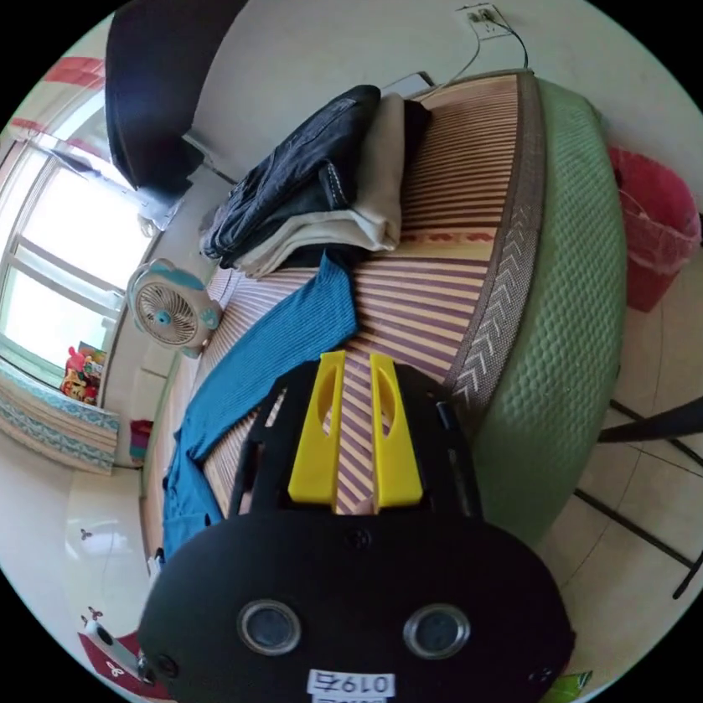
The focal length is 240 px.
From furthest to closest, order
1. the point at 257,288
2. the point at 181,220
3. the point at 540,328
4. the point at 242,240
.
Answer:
the point at 181,220 → the point at 257,288 → the point at 242,240 → the point at 540,328

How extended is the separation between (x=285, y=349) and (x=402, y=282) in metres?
0.17

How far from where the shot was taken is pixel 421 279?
0.21 m

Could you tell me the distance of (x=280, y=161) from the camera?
35.6 cm

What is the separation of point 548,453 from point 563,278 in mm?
135

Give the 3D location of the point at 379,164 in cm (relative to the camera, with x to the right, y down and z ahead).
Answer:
(2.9, -20.6, 21.2)

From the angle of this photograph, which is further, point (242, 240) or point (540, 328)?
point (242, 240)

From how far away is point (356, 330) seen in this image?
0.24 m

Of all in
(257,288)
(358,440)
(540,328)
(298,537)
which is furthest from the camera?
(257,288)

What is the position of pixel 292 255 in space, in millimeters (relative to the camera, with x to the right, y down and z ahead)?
(-99, -160, 370)

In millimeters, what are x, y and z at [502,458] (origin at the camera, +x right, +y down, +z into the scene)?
(104, 74, 133)

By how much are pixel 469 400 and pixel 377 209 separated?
0.598 ft

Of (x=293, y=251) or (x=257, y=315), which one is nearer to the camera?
(x=293, y=251)

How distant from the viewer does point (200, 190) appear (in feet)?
4.49

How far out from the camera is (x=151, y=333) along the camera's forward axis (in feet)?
2.27

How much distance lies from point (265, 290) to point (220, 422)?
0.28 metres

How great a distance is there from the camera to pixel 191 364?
2.904 ft

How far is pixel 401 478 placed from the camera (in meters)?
0.06

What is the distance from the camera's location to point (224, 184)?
1450 millimetres

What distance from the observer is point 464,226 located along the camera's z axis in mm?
198

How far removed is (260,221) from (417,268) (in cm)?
22.5

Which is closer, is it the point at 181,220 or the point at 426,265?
the point at 426,265

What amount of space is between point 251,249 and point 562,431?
0.48m
